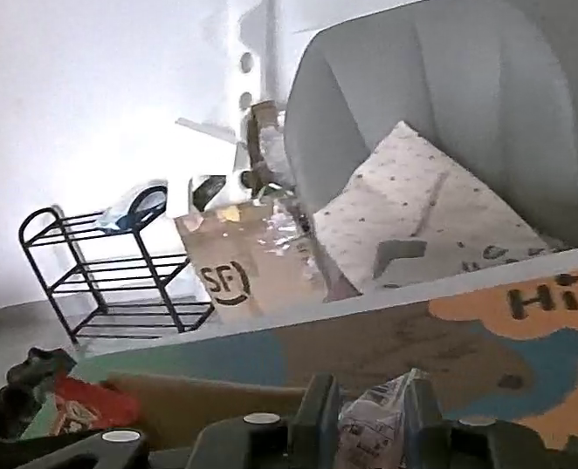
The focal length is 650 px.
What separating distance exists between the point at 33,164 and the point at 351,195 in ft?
5.500

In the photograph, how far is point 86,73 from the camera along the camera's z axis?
82.11 inches

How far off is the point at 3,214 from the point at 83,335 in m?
0.591

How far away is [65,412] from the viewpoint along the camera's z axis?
0.743 ft

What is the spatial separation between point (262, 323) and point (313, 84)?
1.956ft

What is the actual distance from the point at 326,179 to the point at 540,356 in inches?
27.01

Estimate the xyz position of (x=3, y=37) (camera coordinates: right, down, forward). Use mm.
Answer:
(-1038, -695, 2106)

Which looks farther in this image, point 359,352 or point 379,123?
point 379,123

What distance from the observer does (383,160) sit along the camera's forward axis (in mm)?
1020

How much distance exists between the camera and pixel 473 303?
470mm

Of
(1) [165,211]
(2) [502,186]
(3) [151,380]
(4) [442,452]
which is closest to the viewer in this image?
(4) [442,452]

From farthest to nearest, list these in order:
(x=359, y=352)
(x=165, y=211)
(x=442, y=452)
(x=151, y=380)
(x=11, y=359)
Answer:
1. (x=11, y=359)
2. (x=165, y=211)
3. (x=359, y=352)
4. (x=151, y=380)
5. (x=442, y=452)

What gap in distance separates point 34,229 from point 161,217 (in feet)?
2.342

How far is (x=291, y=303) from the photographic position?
1895 mm

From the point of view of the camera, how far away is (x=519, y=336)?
1.365 feet

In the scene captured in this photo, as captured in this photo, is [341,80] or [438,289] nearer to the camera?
[438,289]

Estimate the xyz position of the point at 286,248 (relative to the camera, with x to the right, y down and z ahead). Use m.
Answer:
(-0.006, 0.040, 1.823)

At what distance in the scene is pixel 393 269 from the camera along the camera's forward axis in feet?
3.031

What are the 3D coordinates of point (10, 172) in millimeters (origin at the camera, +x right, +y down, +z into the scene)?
(-1081, -236, 2353)

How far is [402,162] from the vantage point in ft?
3.317

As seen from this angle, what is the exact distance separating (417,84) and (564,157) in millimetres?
275

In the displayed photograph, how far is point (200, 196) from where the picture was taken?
1952mm

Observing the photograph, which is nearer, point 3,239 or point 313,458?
point 313,458
